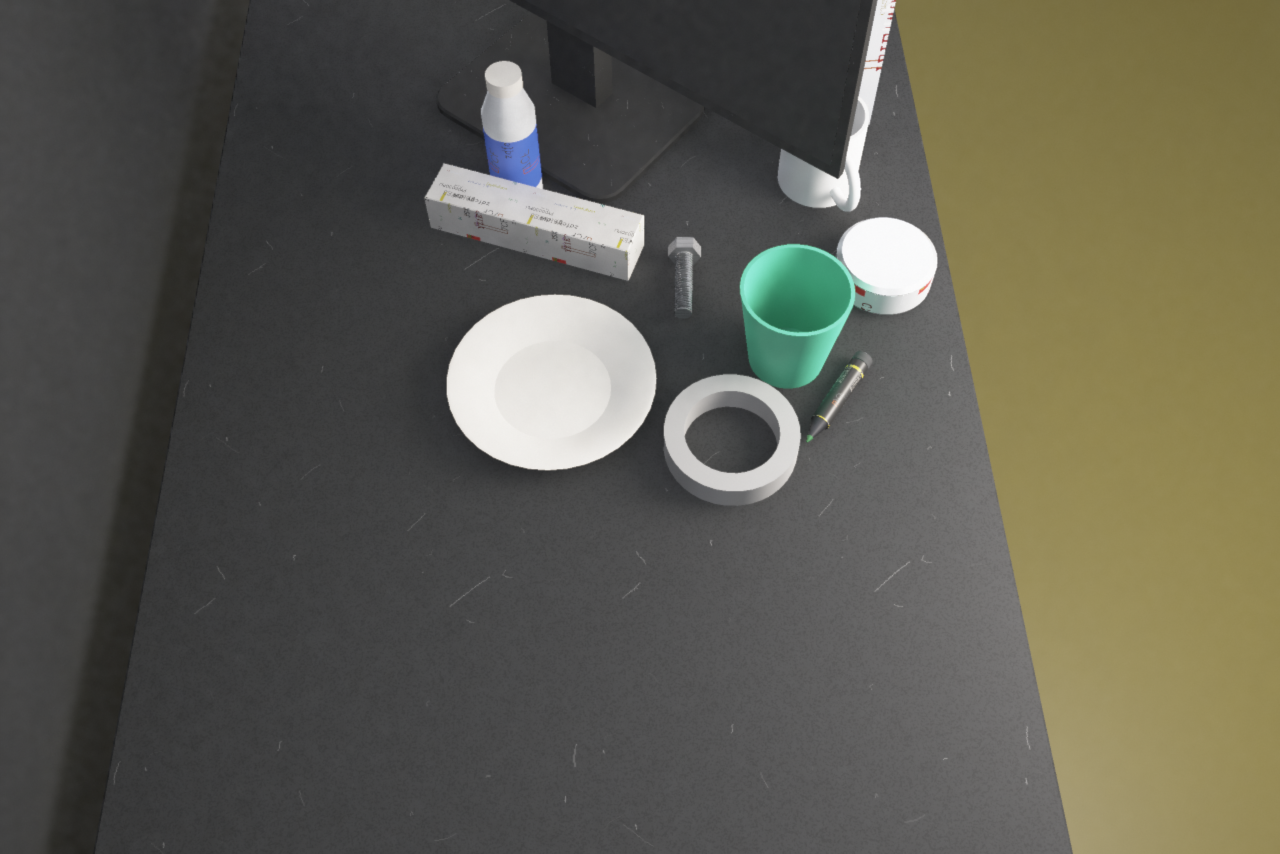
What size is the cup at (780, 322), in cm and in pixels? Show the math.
Physical size: about 11.0 cm
Opposite edges: (756, 373), (817, 249)
Size in pixels = sqrt((817 - 756)^2 + (373 - 249)^2) = 138 px
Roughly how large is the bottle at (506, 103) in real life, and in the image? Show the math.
Physical size: about 10.9 cm
Opposite edges: (502, 61), (515, 181)
Size in pixels = sqrt((515 - 502)^2 + (181 - 61)^2) = 121 px
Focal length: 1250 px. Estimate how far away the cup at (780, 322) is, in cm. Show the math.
Distance from the camera = focal length * physical size / size in pixels = 1250 * 11.0 / 138 = 99.6 cm
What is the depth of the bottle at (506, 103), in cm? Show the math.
Distance from the camera = focal length * physical size / size in pixels = 1250 * 10.9 / 121 = 112.6 cm
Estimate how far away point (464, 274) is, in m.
1.093
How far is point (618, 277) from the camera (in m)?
1.089
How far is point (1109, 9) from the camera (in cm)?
235.3
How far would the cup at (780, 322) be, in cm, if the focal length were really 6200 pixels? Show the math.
Distance from the camera = focal length * physical size / size in pixels = 6200 * 11.0 / 138 = 494.2 cm
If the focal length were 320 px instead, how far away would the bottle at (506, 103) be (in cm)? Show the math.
Distance from the camera = focal length * physical size / size in pixels = 320 * 10.9 / 121 = 28.8 cm
